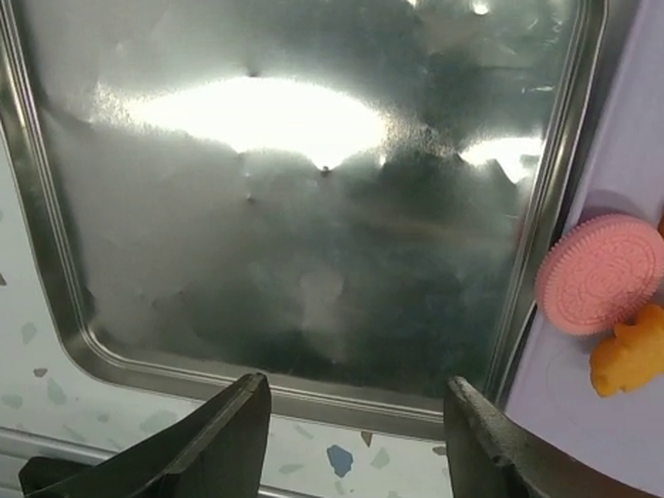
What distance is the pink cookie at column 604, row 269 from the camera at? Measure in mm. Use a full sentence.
From where the picture was taken, the pink cookie at column 604, row 269 is about 178 millimeters away.

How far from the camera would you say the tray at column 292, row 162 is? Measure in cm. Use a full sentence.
The range from the camera to the tray at column 292, row 162 is 18.9 centimeters.

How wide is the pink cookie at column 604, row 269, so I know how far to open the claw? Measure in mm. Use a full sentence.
In reality, the pink cookie at column 604, row 269 is 43 millimeters wide.

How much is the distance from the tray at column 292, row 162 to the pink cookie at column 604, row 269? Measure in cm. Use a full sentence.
Taking depth into account, the tray at column 292, row 162 and the pink cookie at column 604, row 269 are 10.9 centimeters apart.

